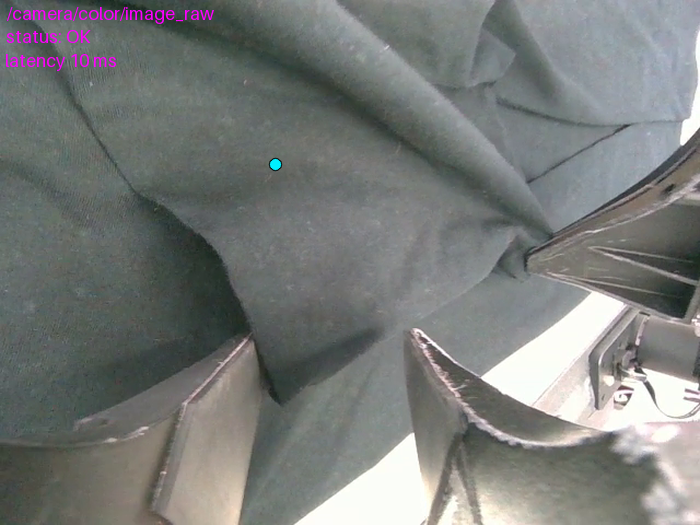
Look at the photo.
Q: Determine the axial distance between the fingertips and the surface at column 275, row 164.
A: 5.0 centimeters.
